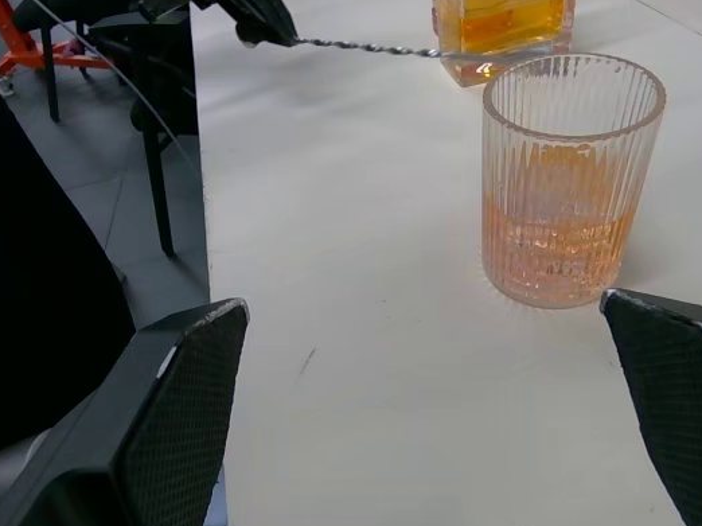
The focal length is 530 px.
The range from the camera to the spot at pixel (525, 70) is 8.9 in.
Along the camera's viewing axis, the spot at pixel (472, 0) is 14.5 in out.
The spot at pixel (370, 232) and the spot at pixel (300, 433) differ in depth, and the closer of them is the spot at pixel (300, 433).
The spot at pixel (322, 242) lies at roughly 12.3 in from the camera.
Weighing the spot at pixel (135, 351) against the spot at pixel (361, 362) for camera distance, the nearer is the spot at pixel (135, 351).
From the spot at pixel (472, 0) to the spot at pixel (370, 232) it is 7.5 in.
